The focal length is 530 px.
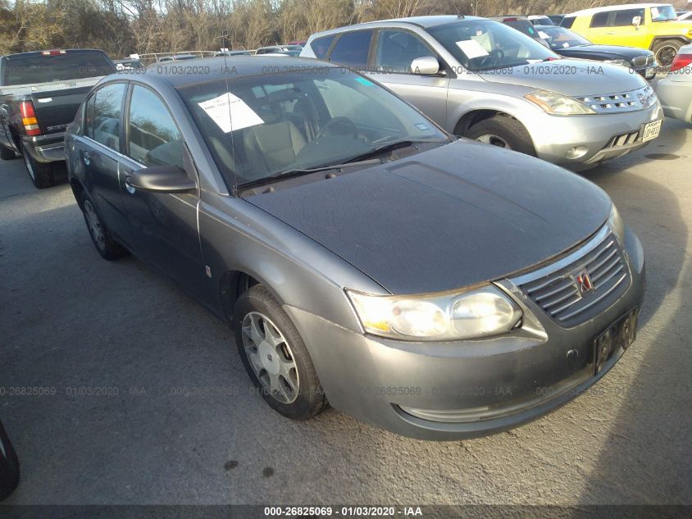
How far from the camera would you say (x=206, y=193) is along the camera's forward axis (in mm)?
2702

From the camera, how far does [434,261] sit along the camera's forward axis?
2.05m

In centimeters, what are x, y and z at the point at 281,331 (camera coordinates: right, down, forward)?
(-28, 32, 233)

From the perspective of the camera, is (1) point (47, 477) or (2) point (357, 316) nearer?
(2) point (357, 316)

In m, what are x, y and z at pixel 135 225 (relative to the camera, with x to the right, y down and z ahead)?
(-1.44, -0.23, 3.61)

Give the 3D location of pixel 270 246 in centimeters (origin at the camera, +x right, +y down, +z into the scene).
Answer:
(-33, -6, 230)

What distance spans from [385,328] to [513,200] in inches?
38.0

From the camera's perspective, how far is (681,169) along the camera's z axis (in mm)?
5829

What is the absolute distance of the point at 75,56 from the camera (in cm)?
836

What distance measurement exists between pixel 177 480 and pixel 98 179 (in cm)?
256

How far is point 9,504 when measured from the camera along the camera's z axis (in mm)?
2306

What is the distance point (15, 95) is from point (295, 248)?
6.76m

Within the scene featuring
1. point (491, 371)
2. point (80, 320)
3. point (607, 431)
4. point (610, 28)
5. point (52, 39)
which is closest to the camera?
point (491, 371)

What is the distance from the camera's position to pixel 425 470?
7.47 feet

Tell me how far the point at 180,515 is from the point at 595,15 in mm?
16854

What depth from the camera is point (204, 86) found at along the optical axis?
3065mm

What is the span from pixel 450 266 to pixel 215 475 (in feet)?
4.57

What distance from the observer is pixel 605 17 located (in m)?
14.8

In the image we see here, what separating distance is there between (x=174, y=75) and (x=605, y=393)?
120 inches

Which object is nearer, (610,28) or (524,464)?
(524,464)

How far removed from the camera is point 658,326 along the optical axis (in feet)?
10.00

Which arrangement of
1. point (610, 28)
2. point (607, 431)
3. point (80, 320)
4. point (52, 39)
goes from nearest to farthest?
point (607, 431) → point (80, 320) → point (610, 28) → point (52, 39)

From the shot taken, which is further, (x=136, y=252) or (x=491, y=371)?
(x=136, y=252)
